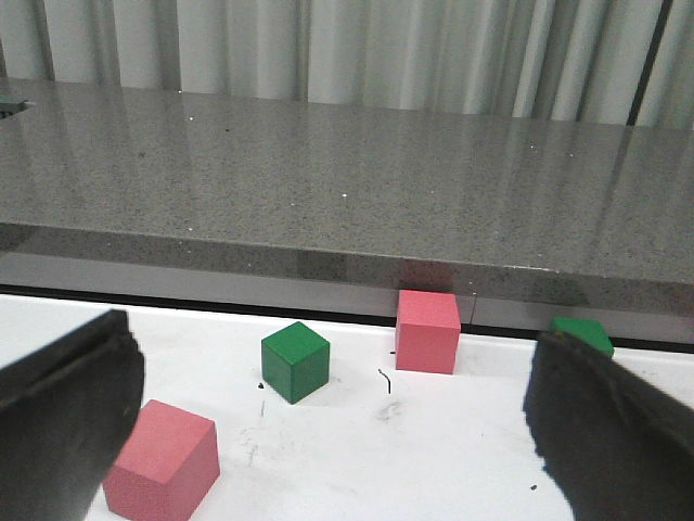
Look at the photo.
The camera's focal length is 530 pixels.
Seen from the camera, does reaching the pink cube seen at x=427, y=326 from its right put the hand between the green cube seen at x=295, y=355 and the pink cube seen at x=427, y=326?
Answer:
no
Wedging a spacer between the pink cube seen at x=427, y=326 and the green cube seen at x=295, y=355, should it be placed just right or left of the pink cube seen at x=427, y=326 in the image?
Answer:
left
